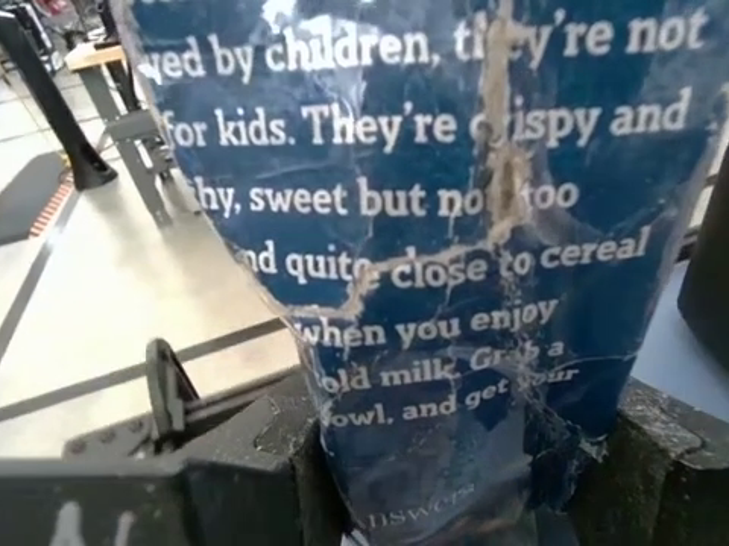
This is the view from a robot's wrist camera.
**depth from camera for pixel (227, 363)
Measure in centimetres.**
165.6

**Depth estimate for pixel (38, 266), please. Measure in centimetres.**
235.0

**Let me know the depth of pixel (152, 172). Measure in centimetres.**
253.5

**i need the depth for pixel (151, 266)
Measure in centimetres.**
220.8

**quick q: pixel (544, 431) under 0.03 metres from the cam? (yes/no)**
no

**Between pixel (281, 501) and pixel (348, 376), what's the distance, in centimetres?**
1.8

